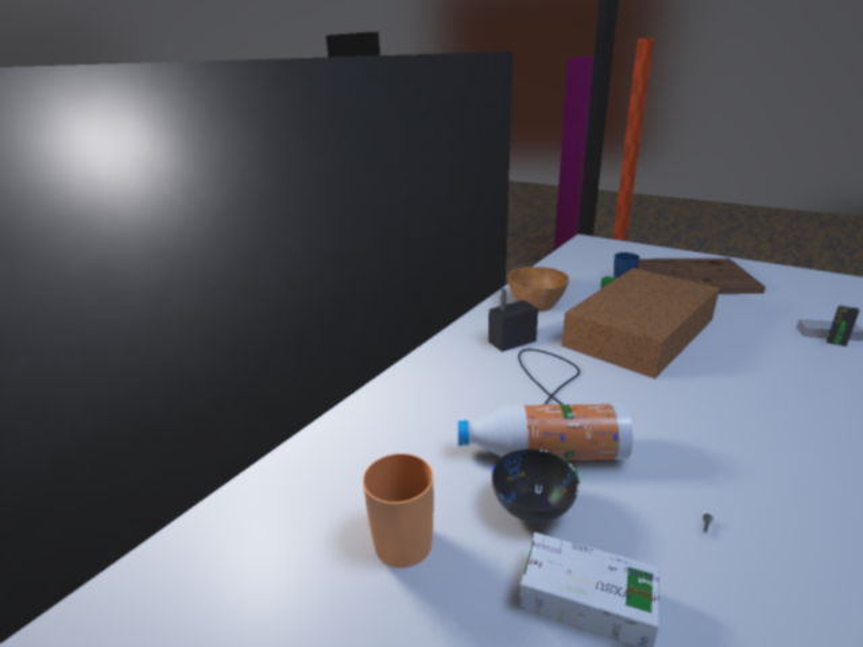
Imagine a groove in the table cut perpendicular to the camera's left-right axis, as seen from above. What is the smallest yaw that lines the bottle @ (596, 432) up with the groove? Roughly 87°.
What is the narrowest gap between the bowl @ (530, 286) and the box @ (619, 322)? Roughly 0.06 metres.
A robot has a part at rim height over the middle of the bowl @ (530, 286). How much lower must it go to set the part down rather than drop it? Roughly 0.06 metres.
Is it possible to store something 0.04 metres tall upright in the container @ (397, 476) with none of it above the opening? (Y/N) Y.
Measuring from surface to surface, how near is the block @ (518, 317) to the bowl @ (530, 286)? Roughly 0.06 metres.
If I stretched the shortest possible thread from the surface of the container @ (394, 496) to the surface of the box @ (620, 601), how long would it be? Roughly 0.09 metres.
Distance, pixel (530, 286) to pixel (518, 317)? Roughly 0.22 metres.
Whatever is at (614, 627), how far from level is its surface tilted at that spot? Roughly 90°.
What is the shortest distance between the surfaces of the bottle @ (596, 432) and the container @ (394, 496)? Roughly 0.10 metres.
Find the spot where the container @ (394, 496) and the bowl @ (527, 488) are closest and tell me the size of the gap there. Roughly 0.07 metres.
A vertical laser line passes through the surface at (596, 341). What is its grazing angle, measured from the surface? Roughly 0°.
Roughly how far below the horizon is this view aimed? Roughly 27°.
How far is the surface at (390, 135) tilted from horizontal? Roughly 90°.
